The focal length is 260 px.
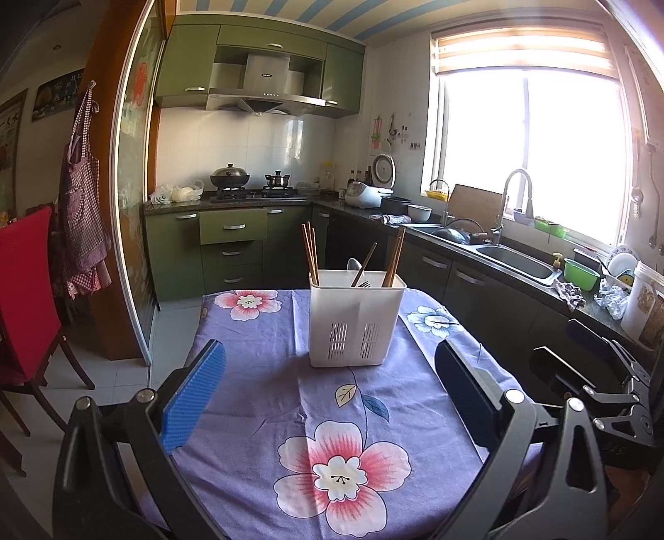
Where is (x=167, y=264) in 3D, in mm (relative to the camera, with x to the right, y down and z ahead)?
(-1171, -55, 1572)

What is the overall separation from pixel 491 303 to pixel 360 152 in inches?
72.40

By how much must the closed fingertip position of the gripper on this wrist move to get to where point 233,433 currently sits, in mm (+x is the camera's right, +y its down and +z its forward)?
(-128, 179, 142)

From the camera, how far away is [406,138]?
1723 millimetres

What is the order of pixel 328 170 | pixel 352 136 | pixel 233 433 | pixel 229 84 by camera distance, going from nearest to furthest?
pixel 233 433
pixel 229 84
pixel 352 136
pixel 328 170

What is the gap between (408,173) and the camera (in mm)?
1772

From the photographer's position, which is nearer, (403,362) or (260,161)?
(403,362)

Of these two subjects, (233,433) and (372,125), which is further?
(372,125)

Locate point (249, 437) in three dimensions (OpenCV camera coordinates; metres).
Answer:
(-0.106, 0.216, 0.273)

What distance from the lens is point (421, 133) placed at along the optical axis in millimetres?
1592

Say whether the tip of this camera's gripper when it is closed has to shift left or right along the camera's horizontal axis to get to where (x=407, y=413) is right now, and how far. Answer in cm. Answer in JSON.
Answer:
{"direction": "right", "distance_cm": 11.7}

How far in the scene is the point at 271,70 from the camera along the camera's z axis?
62.02 inches

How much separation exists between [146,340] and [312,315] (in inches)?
54.39

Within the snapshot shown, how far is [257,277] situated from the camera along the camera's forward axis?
1.976 metres

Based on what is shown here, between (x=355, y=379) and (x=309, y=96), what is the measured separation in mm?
2351

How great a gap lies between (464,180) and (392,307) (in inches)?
60.33

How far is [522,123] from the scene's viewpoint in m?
1.007

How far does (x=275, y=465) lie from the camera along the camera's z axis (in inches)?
9.40

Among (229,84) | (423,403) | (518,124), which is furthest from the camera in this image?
(229,84)

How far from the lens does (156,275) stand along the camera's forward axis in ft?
5.121

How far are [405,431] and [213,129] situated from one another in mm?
2392

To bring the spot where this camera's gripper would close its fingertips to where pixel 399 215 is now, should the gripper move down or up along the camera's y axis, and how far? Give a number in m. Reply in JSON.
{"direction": "up", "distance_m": 0.358}

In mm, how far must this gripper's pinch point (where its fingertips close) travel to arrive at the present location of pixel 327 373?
308

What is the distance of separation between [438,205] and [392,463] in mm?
1663

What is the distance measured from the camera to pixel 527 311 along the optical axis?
66.2cm

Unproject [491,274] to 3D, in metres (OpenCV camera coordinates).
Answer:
(0.580, 0.008, 0.783)

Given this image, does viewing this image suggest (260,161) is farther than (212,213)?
Yes
